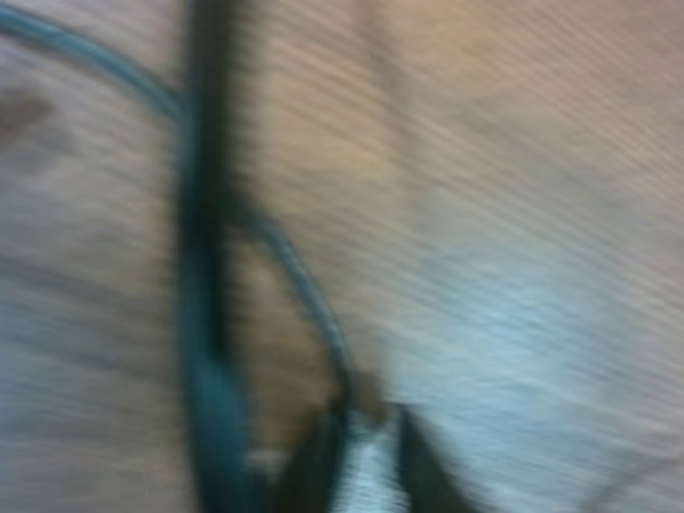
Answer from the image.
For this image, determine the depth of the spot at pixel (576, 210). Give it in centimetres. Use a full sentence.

In camera coordinates, the spot at pixel (576, 210) has a depth of 10.4 cm.

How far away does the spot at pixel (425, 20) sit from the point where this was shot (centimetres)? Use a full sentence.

In camera coordinates, the spot at pixel (425, 20) has a depth of 8.8 cm.

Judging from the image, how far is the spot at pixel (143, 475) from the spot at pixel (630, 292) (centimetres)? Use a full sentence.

The 3D distance between the spot at pixel (143, 475) and the spot at pixel (630, 292) comes to 11.7 cm.

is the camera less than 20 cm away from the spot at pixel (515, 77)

Yes

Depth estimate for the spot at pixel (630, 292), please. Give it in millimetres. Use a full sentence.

The distance from the camera to the spot at pixel (630, 292) is 113 mm.

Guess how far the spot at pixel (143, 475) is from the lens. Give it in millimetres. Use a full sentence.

The distance between the lens and the spot at pixel (143, 475) is 88 mm.

